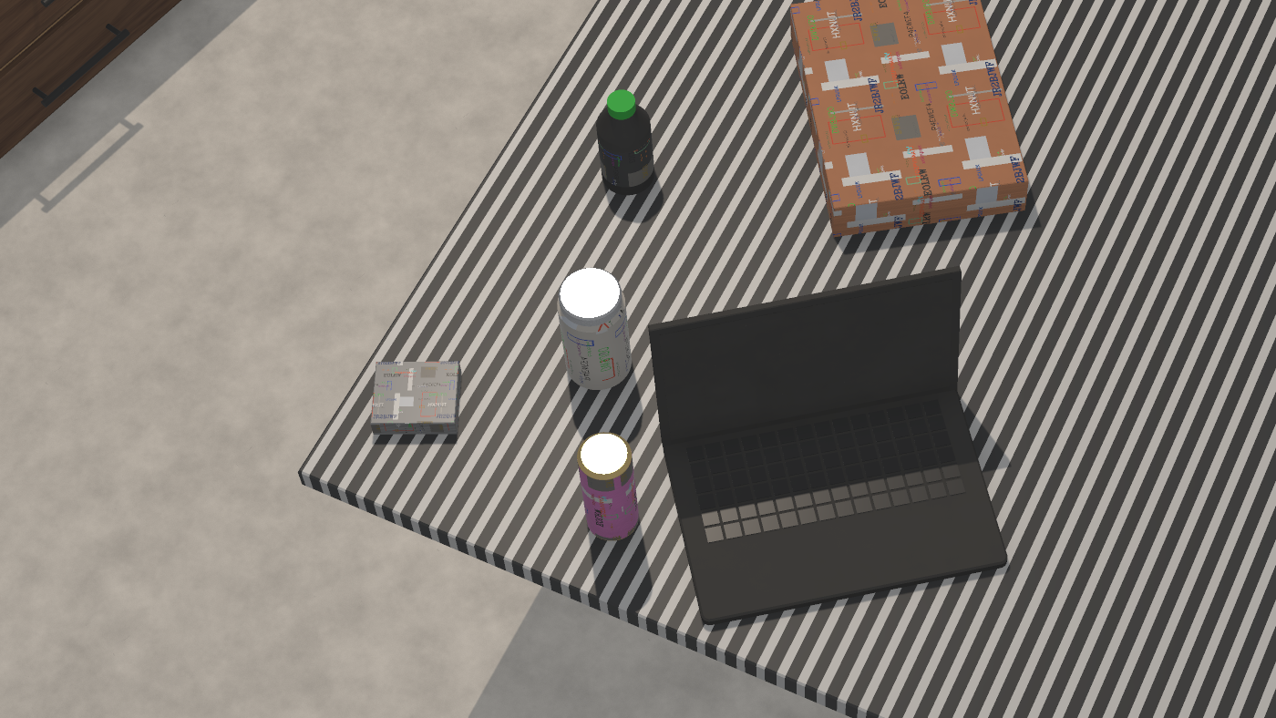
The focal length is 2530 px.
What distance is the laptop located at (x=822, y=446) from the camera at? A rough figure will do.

8 feet

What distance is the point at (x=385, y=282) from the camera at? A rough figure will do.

11 feet

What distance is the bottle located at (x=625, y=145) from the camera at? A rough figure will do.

9 feet

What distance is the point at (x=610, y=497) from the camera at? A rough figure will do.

8 feet

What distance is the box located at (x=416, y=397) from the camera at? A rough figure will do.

9 feet

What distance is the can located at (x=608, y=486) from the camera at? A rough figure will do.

8 feet

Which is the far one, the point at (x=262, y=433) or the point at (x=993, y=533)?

the point at (x=262, y=433)

